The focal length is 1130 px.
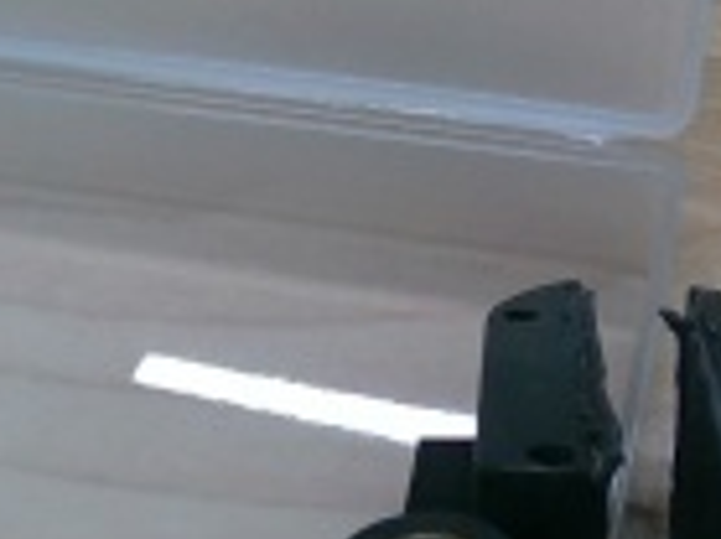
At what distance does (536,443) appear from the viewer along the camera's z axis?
0.255 ft

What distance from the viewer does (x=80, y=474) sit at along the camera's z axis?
0.412 feet

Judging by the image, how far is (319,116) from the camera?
0.415 ft

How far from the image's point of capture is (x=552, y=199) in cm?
12.2

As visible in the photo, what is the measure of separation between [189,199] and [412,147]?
0.097 ft

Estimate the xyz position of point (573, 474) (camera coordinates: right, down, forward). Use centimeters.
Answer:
(1.4, 1.4, 7.4)

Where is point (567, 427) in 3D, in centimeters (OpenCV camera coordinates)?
(1.5, 1.1, 7.9)

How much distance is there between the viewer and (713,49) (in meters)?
0.141

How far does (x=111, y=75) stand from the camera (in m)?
0.141

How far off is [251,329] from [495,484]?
61mm

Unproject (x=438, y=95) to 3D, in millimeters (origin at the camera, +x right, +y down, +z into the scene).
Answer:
(9, -19, 126)

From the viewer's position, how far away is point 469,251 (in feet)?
0.421

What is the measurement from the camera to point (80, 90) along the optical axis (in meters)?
0.143

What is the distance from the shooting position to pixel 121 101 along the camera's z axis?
14.2 centimetres
